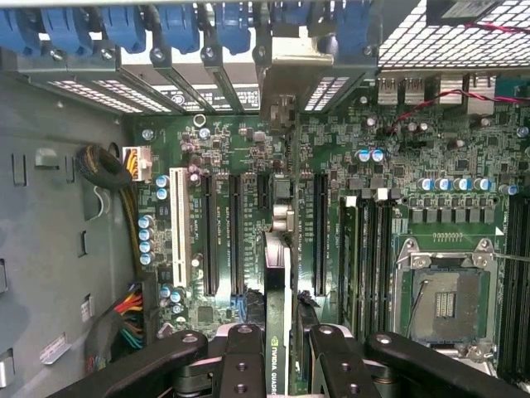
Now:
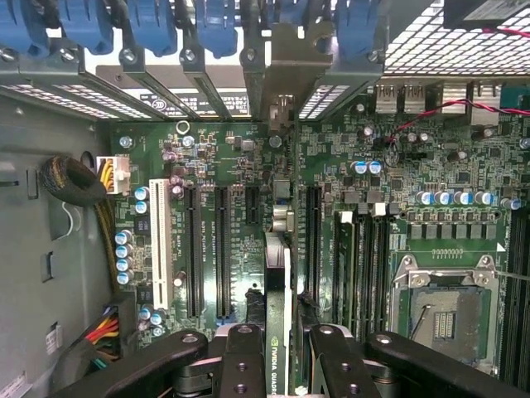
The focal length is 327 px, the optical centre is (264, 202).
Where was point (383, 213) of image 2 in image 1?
[385, 198]
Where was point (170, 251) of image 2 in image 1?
[188, 234]
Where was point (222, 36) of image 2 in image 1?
[237, 36]
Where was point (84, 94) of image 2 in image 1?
[116, 88]
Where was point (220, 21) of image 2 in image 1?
[236, 23]
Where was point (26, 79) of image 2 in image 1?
[70, 75]
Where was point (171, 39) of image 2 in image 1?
[195, 39]
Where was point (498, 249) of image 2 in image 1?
[497, 233]
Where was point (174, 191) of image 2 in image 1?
[192, 178]
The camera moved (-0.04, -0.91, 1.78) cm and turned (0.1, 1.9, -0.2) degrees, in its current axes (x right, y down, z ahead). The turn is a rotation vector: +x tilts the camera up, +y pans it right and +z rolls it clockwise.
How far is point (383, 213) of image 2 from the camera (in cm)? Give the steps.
In image 1: (385, 198)
Lens distortion: small
Corrected for the turn = (385, 198) rotated by (-0.1, -1.9, 0.2) degrees = (373, 199)
Disparity in y = 199 - 213 = -14 px
Pixels from centre = 199 - 202 = -3 px
Depth = (focal length * move down - pixels from centre * move ahead) / disparity = (327 * (-0.91) - (-3) * 1.78) / (-14) = (-297.57 - (-5.34)) / (-14) = -292.23 / (-14) = 20.9 cm
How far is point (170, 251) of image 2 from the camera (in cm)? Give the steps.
In image 1: (188, 234)
Lens distortion: small
Corrected for the turn = (188, 234) rotated by (-0.1, -1.9, 0.2) degrees = (176, 235)
Disparity in y = 235 - 251 = -16 px
Pixels from centre = 235 - 202 = 33 px
Depth = (focal length * move down - pixels from centre * move ahead) / disparity = (327 * (-0.91) - 33 * 1.78) / (-16) = (-297.57 - 58.74) / (-16) = -356.31 / (-16) = 22.3 cm
